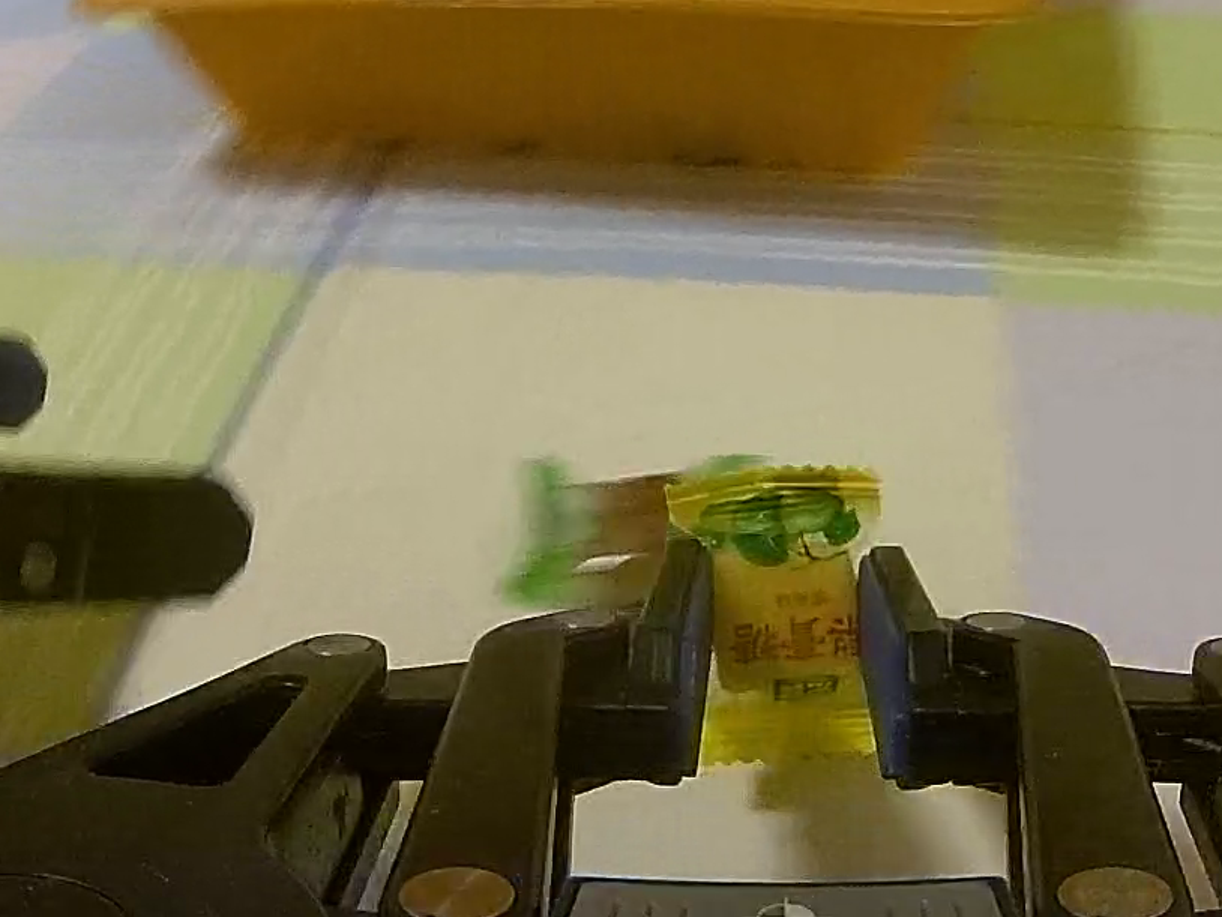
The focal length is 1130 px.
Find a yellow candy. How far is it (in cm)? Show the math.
Pixel: (779, 586)
Opposite edges: (771, 468), (794, 753)
Size in pixels = sqrt((794 - 771)^2 + (753 - 468)^2) = 286 px
True size: about 3.8 cm
Distance from the camera = focal length * true size / size in pixels = 1130 * 3.8 / 286 = 15.0 cm
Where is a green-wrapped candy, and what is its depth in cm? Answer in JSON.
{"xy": [584, 533], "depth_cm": 19.5}
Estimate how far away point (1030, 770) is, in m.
0.071
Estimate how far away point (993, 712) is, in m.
0.090
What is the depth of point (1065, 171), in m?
0.295
